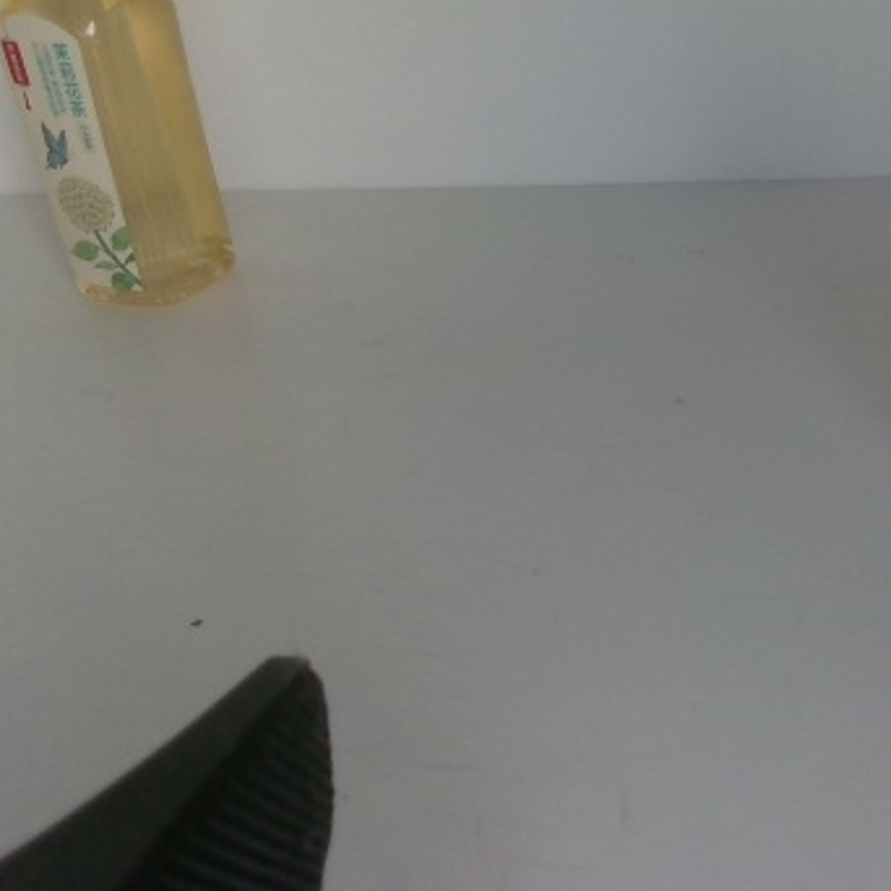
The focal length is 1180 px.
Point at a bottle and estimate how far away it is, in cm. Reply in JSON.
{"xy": [89, 40], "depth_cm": 46.7}
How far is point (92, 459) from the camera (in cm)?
43.3
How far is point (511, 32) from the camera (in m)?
0.584
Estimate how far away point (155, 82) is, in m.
0.495
